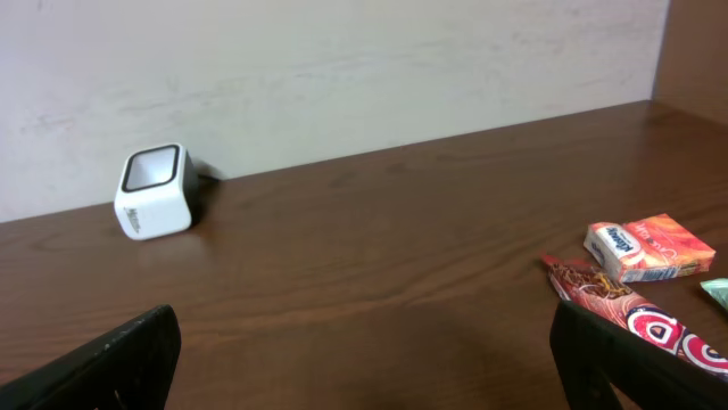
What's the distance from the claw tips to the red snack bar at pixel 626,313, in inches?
My estimate: 9.8 inches.
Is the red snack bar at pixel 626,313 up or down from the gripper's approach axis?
You'd move down.
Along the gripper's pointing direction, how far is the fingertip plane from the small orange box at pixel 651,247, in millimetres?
About 190 millimetres along the axis.
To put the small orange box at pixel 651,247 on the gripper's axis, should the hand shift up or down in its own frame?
It's down.
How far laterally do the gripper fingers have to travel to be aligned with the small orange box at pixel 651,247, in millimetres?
240 millimetres to the right, approximately.
